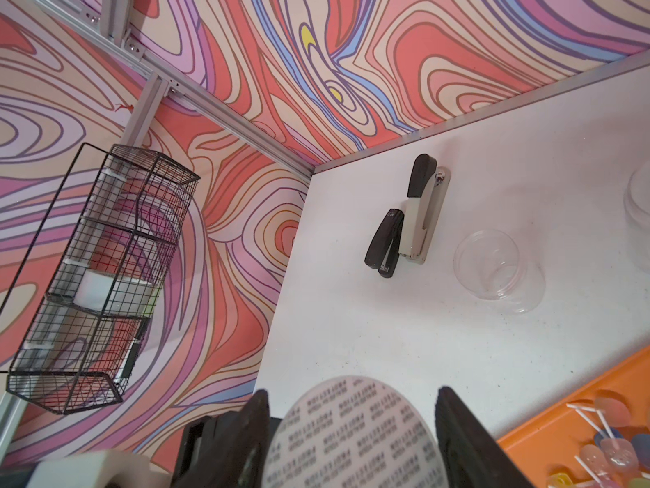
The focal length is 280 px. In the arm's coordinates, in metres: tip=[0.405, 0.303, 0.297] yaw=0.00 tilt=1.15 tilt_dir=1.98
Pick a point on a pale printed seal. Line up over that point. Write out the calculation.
Pale printed seal: pixel (349, 435)
Where the gripper would land: (356, 403)
Offset right in the image ~ 0.009 m, ignoring height (the point only appears left of the landing spot because of the viewpoint)
Offset up in the image ~ -0.008 m
Image right, in the arm's axes = (cos(yaw), sin(yaw)) = (cos(0.00), sin(0.00)) = (1.000, 0.000)
Image up, in the arm's axes = (-sin(yaw), cos(yaw)) = (0.000, 1.000)
Move = offset right * image right + offset up * image up = 0.009 * (1.000, 0.000) + (-0.008) * (0.000, 1.000) = (0.009, -0.008) m
New position = tip + move = (0.405, 0.303) + (0.009, -0.008) = (0.414, 0.295) m
Distance to move = sqrt(0.009**2 + (-0.008)**2) = 0.012 m
Lined up before the move (within 0.02 m)? 0.012 < 0.02, so yes
